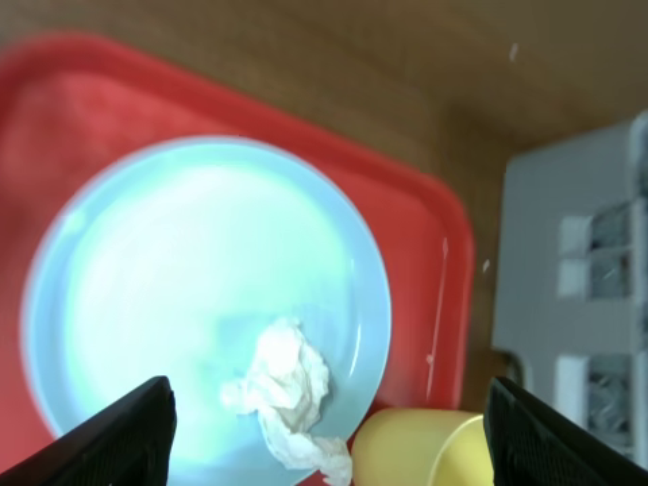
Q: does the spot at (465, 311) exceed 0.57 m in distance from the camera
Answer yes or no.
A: No.
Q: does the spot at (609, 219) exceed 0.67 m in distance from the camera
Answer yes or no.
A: No.
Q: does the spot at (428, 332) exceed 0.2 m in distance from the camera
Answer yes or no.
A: Yes.
